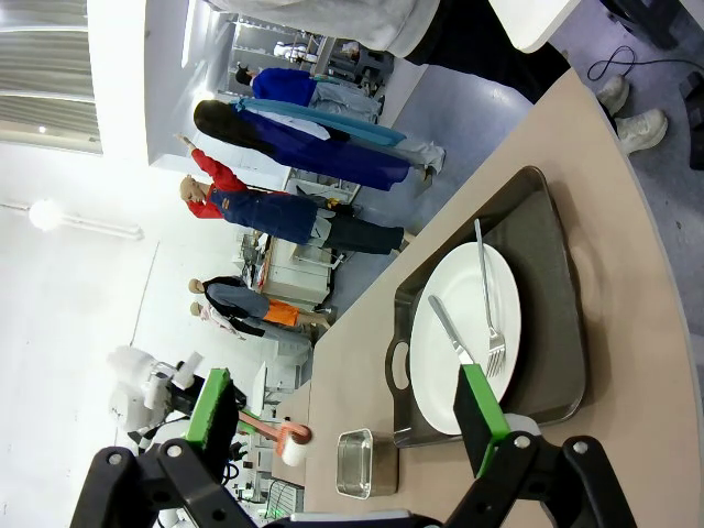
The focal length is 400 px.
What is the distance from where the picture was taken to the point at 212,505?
0.073 metres

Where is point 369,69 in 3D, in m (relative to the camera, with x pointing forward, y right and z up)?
(3.675, 0.157, 2.018)

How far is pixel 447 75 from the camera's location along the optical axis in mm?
2507

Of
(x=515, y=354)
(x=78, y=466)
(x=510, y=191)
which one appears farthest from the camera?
(x=78, y=466)

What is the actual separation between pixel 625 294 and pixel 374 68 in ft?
12.984

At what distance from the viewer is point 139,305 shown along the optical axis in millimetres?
5037

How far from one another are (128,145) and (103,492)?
4885mm

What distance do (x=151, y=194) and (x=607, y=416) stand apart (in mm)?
5768

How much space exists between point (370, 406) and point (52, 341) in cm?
536.6

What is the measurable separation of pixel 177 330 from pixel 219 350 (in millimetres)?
653

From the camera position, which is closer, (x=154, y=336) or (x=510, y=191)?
(x=510, y=191)

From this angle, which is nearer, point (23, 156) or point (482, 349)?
point (482, 349)

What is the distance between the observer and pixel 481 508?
7.5 centimetres

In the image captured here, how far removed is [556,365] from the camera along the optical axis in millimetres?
362

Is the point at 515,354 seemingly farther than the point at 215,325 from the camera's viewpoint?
No

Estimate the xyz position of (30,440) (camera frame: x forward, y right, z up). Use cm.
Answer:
(353.9, -413.4, -217.5)

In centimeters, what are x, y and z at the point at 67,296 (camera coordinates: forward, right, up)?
(457.5, -399.5, -36.2)

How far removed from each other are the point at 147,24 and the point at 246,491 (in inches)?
177.25

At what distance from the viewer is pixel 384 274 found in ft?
2.899

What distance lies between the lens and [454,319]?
1.809ft

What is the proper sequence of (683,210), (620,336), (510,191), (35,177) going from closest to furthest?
(620,336)
(510,191)
(683,210)
(35,177)

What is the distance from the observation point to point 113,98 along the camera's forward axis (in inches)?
130.61

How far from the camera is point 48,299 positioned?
4424 millimetres
